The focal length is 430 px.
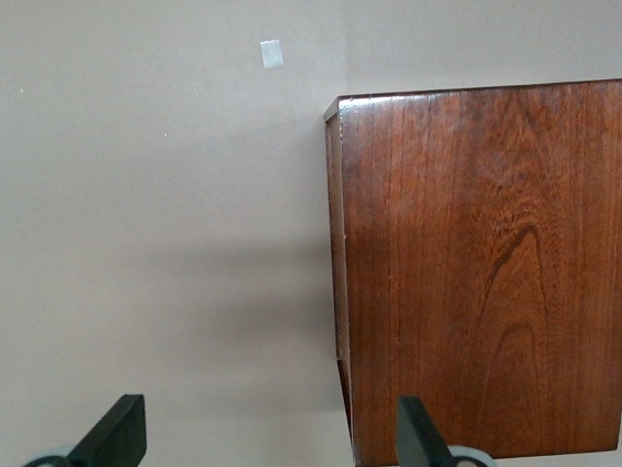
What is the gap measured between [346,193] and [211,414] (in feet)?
1.44

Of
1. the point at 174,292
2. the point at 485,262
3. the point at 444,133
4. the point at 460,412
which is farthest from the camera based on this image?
the point at 174,292

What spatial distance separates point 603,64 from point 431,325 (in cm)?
42.0

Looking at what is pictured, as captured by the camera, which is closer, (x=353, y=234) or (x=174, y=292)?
(x=353, y=234)

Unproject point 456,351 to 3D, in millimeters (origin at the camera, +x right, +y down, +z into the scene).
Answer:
(131, 107, 386)

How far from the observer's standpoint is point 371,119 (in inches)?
13.46

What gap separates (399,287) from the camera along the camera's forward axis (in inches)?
14.62

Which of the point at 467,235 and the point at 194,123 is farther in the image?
the point at 194,123

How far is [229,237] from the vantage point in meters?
0.57

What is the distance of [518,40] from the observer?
534 mm

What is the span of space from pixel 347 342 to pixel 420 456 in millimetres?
274

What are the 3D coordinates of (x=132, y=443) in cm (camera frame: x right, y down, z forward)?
(-5.9, 7.0, 13.8)

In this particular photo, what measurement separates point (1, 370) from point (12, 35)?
0.45m

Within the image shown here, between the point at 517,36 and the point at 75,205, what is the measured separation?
599 millimetres

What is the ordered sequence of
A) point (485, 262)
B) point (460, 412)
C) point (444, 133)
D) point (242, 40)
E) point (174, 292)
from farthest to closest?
point (174, 292), point (242, 40), point (460, 412), point (485, 262), point (444, 133)

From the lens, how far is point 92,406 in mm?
610

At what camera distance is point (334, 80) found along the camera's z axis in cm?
53.5

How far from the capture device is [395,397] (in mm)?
393

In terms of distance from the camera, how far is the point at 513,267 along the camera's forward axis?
372mm

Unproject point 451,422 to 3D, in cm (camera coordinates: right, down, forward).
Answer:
(13.3, 17.8, 40.1)

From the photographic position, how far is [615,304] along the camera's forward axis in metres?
0.38

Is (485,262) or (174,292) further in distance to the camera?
(174,292)

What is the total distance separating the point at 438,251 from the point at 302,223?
23.6 centimetres
